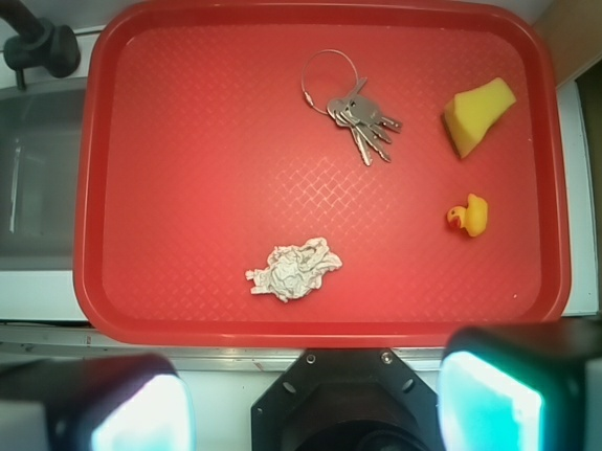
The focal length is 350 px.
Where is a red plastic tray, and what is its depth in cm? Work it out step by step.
Location: (105, 157)
Edge pixels: (79, 174), (563, 174)
Size in the image = 563 - 79 = 484 px
True size ~ 41.3 cm
Distance = focal length * true size / size in the image = 350 * 41.3 / 484 = 29.9 cm
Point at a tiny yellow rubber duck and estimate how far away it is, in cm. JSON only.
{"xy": [469, 216], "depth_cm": 27.1}
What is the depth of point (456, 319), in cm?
29.0
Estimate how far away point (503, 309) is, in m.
0.292
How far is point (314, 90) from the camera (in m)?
0.299
